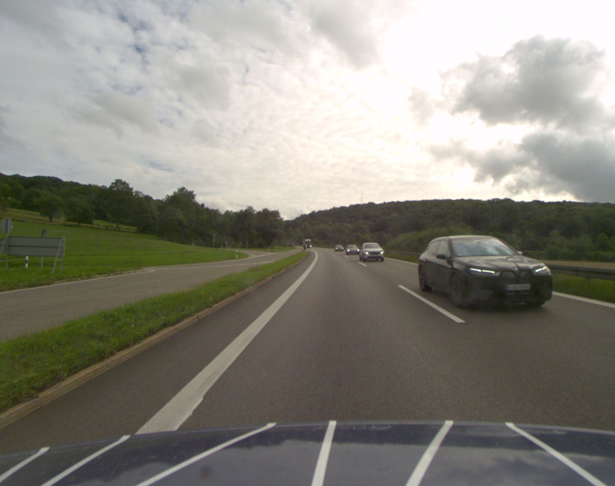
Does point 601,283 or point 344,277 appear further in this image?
point 344,277

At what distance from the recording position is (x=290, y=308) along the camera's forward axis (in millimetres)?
9437

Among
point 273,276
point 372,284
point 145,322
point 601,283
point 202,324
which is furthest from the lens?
point 273,276

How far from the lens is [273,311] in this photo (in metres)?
8.96

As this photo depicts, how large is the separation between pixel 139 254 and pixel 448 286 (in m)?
36.8

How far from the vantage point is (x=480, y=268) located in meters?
9.36

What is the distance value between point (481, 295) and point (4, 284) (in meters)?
16.8

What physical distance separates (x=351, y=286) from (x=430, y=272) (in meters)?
4.17

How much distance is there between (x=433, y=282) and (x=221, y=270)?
16.6 m

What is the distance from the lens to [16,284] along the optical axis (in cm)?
1402

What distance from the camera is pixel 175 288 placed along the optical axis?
1395cm

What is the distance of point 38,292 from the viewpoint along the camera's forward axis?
14.0 meters

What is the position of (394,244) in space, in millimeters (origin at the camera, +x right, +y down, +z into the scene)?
(11313, 197, 42968)

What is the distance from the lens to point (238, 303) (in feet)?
34.4

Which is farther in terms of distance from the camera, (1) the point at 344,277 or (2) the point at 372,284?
(1) the point at 344,277

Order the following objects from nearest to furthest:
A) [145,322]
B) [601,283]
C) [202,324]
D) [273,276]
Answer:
[145,322] → [202,324] → [601,283] → [273,276]

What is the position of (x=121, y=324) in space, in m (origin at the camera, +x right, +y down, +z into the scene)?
(-3.32, 1.48, 6.50)

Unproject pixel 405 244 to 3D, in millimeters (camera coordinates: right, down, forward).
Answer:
(10212, 154, 34471)

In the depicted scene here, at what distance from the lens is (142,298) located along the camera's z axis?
38.4 ft

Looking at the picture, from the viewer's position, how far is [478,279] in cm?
928

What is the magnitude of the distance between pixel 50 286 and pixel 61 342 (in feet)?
39.8

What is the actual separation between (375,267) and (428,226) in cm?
1162

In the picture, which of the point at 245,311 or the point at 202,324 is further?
the point at 245,311
